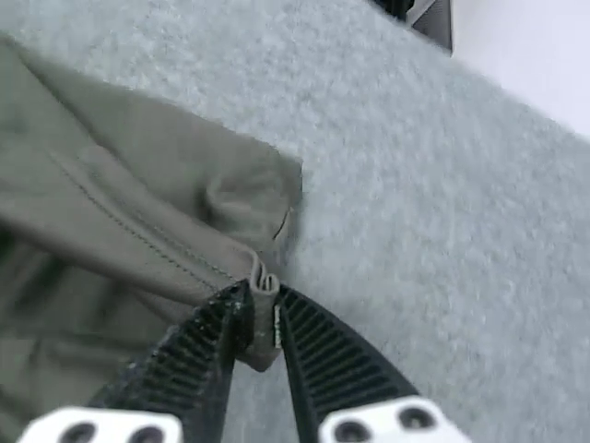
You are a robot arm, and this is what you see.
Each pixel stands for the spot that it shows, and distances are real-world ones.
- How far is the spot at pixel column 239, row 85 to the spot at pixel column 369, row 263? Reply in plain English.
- 0.156 m or so.
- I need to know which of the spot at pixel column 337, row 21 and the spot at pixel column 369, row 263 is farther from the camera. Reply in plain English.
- That would be the spot at pixel column 337, row 21.
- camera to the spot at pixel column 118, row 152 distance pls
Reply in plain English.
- About 0.235 m.
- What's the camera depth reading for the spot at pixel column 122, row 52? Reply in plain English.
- That's 0.277 m.
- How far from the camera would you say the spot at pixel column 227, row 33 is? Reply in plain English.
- Close to 0.314 m.
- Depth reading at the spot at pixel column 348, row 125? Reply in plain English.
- About 0.317 m from the camera.
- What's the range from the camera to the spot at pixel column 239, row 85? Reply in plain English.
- About 0.302 m.
